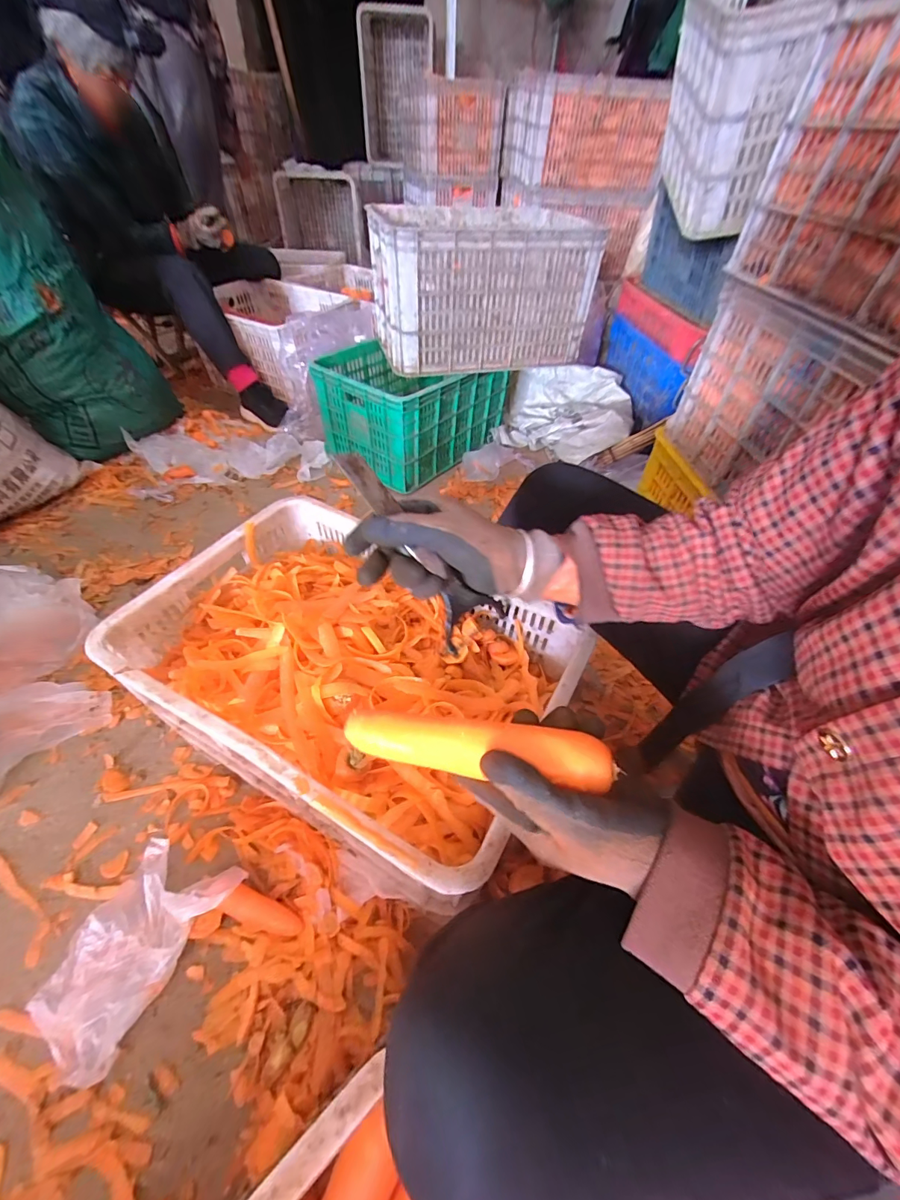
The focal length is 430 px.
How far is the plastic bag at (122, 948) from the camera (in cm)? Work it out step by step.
Endpoints: (231, 868), (75, 1088)
Real span ≈ 32.4 cm
Span in pixels = √((231 - 75)² + (1088 - 868)²) = 270 px
Distance = focal length × real span / span in pixels = 430 × 32.4 / 270 = 51.6 cm
